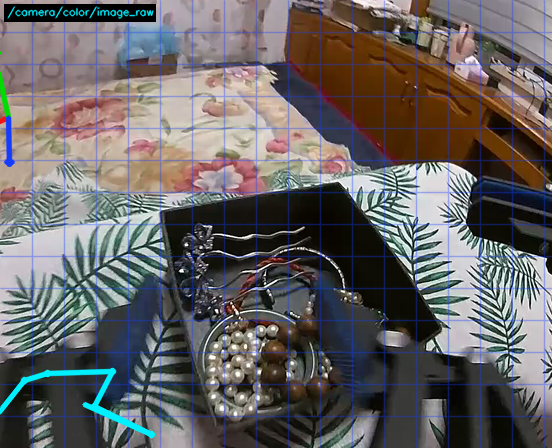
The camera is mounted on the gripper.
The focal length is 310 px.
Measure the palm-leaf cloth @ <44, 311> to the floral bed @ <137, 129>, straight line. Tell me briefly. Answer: Straight line: 0.80 m.
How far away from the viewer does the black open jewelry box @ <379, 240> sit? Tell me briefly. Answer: I'd say 0.19 m.
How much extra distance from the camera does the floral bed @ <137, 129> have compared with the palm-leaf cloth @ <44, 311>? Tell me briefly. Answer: Estimated 0.67 m.
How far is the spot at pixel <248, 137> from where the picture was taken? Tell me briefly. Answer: Depth: 0.87 m.
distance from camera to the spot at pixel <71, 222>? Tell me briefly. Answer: I'd estimate 0.44 m.
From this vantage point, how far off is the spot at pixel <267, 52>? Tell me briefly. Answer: About 1.98 m from the camera.
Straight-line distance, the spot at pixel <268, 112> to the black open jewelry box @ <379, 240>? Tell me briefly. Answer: Estimated: 0.91 m.
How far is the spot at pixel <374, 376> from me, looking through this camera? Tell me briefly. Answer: About 0.07 m.
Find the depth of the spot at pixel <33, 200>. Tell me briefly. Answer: Roughly 0.47 m from the viewpoint.
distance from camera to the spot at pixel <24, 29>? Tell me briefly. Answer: Looks like 1.06 m.
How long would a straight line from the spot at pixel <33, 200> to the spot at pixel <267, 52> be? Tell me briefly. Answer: Approximately 1.97 m.
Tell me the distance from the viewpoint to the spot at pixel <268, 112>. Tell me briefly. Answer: Somewhere near 1.01 m.
